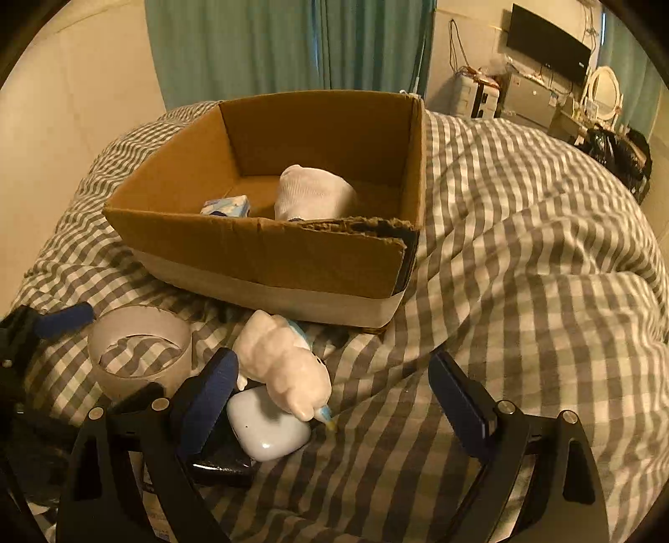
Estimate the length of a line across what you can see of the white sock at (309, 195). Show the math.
True size ≈ 6.5 cm
Edges: (277, 190), (354, 204)
Size in the image = √((354 − 277)² + (204 − 190)²) = 78 px
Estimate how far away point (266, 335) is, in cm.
14.3
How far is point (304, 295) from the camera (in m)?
0.145
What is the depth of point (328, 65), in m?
1.593
